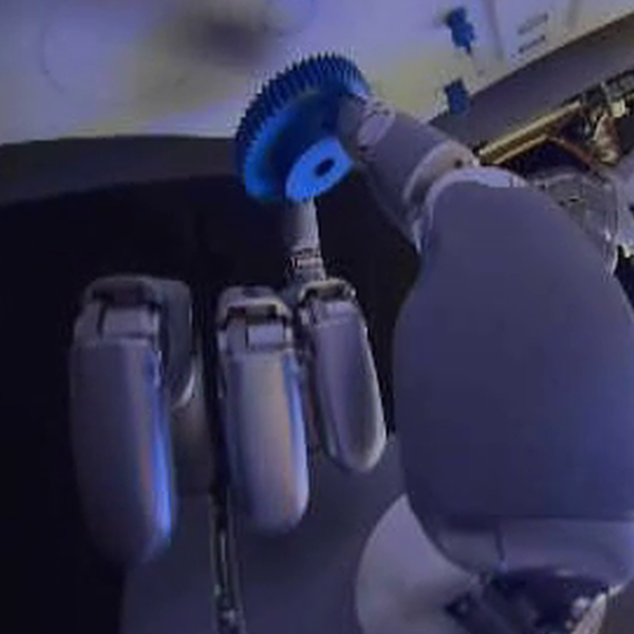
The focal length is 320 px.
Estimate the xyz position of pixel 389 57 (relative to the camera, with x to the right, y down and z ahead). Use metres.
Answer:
(0.039, -0.125, 0.158)

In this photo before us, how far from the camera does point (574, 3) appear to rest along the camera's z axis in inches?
4.53

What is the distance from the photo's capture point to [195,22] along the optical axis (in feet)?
0.29

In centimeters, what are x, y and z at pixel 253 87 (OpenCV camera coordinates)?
(-3.6, -9.2, 14.5)

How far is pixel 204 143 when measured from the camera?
194 mm

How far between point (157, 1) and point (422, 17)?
129mm

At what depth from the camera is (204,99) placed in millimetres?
137

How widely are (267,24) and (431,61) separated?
132 millimetres

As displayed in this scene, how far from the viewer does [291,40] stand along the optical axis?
11.9 centimetres

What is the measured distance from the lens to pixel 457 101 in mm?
219

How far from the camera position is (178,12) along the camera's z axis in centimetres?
8.3

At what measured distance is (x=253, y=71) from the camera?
0.429 ft

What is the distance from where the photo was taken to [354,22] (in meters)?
0.12

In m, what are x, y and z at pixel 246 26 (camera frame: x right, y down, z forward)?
(-0.032, -0.089, 0.102)

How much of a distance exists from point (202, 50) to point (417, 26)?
0.373 feet

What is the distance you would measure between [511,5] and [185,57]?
170 millimetres

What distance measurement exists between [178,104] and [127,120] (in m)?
0.03
